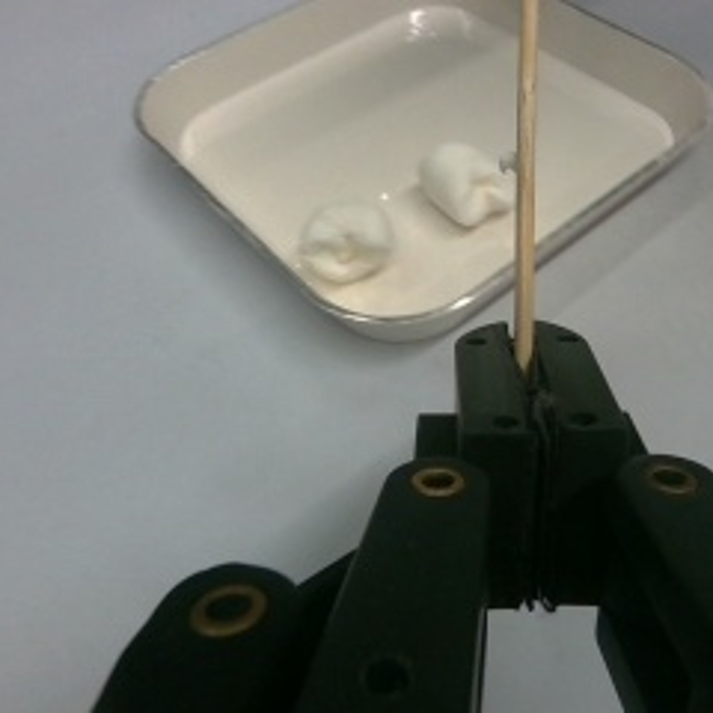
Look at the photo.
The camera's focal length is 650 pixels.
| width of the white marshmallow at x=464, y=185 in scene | 0.021 m |
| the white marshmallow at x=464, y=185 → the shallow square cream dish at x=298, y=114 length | 0.085 m |
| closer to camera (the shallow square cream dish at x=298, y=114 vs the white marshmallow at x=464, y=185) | the white marshmallow |
